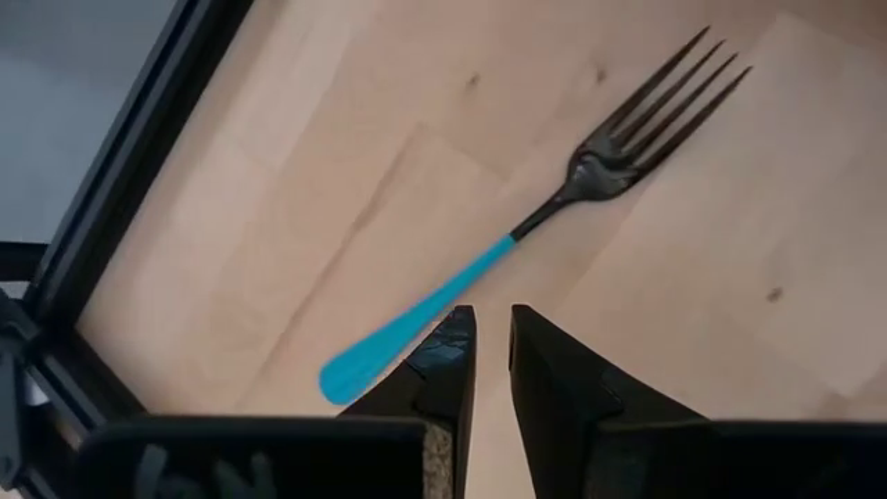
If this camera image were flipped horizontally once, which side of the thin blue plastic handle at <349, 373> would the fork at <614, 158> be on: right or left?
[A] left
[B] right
A
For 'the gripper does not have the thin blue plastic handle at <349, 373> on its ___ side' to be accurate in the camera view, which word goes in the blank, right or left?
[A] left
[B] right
B
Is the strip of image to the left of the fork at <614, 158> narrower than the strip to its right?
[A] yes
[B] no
B
